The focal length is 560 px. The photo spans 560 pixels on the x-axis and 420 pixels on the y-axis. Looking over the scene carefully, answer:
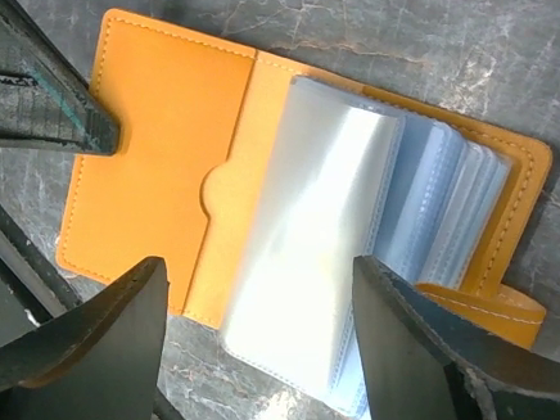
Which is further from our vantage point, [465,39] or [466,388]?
[465,39]

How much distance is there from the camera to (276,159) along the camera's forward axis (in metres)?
0.172

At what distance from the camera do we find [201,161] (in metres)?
0.198

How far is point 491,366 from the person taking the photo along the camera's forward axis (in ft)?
0.248

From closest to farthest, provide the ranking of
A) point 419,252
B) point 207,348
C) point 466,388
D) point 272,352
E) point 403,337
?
point 466,388 < point 403,337 < point 419,252 < point 272,352 < point 207,348

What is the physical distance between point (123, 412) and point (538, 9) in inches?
5.54

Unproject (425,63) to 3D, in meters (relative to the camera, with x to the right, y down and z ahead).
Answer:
(0.043, -0.044, 0.166)

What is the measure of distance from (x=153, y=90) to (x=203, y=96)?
19mm

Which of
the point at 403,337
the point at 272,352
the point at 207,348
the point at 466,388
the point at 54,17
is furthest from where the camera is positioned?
the point at 54,17

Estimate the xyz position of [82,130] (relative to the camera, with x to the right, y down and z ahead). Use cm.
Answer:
(-7.0, -2.8, 19.4)

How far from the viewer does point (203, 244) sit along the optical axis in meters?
0.203

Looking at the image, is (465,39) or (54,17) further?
(54,17)

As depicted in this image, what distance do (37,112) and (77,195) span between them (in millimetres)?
35

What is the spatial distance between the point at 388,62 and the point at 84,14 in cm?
15.4

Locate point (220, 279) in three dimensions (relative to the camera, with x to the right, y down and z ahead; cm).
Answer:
(-2.2, 2.5, 20.3)

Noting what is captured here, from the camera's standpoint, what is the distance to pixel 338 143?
6.07 inches

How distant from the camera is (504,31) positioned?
15.3cm

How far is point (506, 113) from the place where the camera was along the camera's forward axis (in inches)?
6.09

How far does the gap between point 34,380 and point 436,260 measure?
114mm

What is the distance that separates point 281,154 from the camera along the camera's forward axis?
0.560 ft

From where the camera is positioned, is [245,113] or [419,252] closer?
[419,252]

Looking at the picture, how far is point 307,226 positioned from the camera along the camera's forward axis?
165mm

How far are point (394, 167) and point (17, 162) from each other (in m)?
0.224
